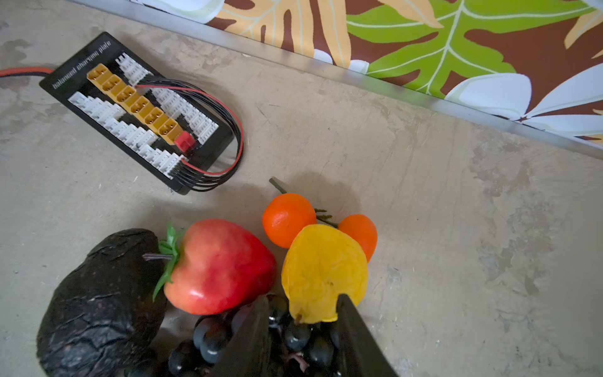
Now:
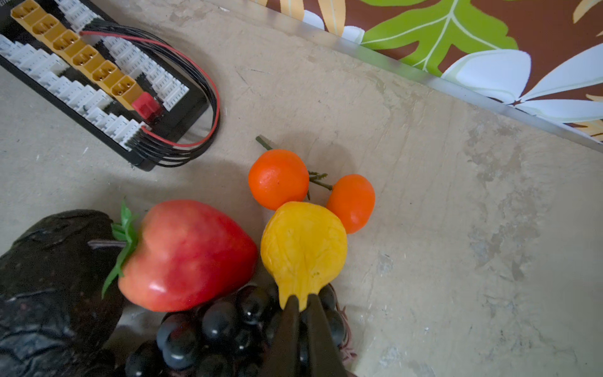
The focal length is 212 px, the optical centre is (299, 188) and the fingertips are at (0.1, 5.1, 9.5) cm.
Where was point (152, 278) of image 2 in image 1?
[192, 285]
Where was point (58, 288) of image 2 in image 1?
[123, 292]
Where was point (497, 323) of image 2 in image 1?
[512, 338]
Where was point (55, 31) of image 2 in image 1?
[118, 87]
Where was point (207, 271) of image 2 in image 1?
[234, 281]
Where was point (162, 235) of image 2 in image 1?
[200, 249]
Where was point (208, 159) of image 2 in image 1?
[233, 183]
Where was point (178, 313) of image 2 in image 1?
[210, 316]
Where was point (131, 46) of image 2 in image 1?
[173, 93]
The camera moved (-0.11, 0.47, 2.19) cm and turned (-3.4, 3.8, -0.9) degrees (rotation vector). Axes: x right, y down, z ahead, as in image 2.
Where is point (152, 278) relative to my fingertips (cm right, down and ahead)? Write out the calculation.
Same point in image 1: (192, 285)
Lens distortion: small
With the camera's turn undone = (192, 285) rotated by (3.4, -3.8, 0.9) degrees = (175, 272)
Shift in x = 175 − 152 = 23 px
Pixels from centre = 175 − 299 = -124 px
Depth = (focal length × move right − pixels from centre × move ahead) ÷ shift = (212 × (-0.11) − (-124) × 2.19) ÷ 23 = (-23.32 − (-271.56)) ÷ 23 = 248.24 ÷ 23 = 10.8 cm
Right of the camera ≈ -7.6 cm
Down from the camera ≈ 4.3 cm
Offset = (right, down, depth) − fingertips = (-7.6, 4.3, 10.8) − (0.1, 5.1, 9.5) = (-7.7, -0.8, 1.3) cm
Would the fingertips close on that exact spot? no
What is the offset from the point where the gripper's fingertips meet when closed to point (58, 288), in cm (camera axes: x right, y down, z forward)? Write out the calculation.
Same point in image 1: (123, 292)
Lens distortion: small
With the camera's turn undone = (123, 292) rotated by (3.4, -3.8, 0.9) degrees = (102, 280)
Shift in x = 102 − 58 = 44 px
Pixels from centre = 102 − 299 = -197 px
Depth = (focal length × move right − pixels from centre × move ahead) ÷ shift = (212 × (-0.11) − (-197) × 2.19) ÷ 44 = (-23.32 − (-431.43)) ÷ 44 = 408.11 ÷ 44 = 9.3 cm
Right of the camera ≈ -10.6 cm
Down from the camera ≈ 4.1 cm
Offset = (right, down, depth) − fingertips = (-10.6, 4.1, 9.3) − (0.1, 5.1, 9.5) = (-10.7, -1.0, -0.2) cm
Would the fingertips close on that exact spot? no
